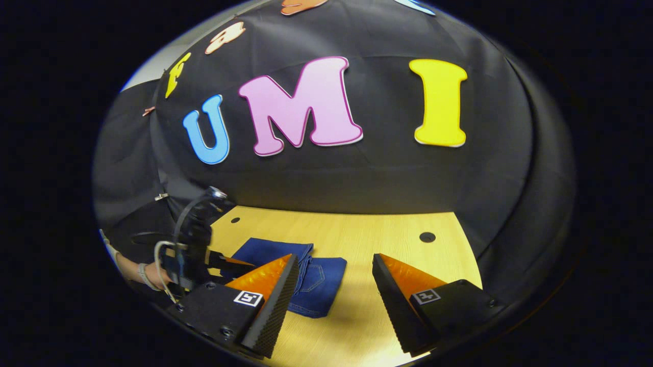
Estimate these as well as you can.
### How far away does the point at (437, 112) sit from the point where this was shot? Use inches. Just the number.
12.4

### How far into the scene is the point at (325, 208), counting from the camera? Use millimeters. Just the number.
626

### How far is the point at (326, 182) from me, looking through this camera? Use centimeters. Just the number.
54.5

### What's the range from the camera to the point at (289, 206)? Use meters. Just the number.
0.680

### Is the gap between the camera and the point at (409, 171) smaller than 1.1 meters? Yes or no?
Yes

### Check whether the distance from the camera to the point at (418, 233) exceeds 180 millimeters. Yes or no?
Yes

